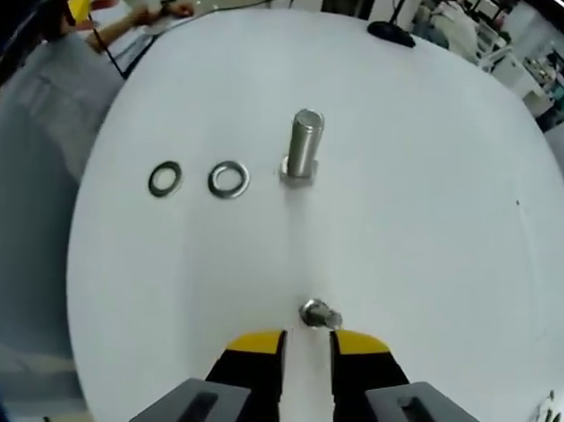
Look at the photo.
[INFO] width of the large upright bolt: 1.8 cm.
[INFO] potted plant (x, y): Not visible.
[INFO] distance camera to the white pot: White pot not visible.
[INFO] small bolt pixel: <320, 313>
